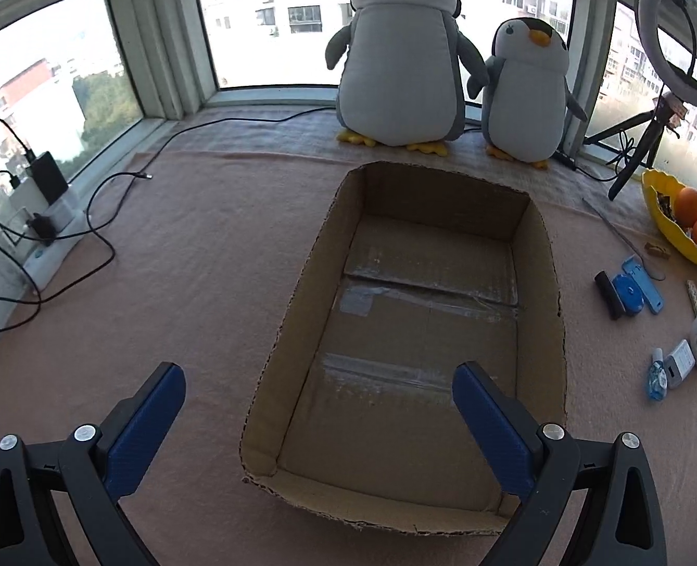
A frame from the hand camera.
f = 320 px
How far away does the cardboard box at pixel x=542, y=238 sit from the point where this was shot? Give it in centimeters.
around 22.3 centimeters

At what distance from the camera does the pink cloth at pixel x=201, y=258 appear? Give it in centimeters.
around 29.3 centimeters

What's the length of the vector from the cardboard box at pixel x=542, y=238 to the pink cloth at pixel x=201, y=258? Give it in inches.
around 12.2 inches

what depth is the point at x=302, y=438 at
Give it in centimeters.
around 19.4 centimeters

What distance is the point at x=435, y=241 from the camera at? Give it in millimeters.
around 297 millimeters

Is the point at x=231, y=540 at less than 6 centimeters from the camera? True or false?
false

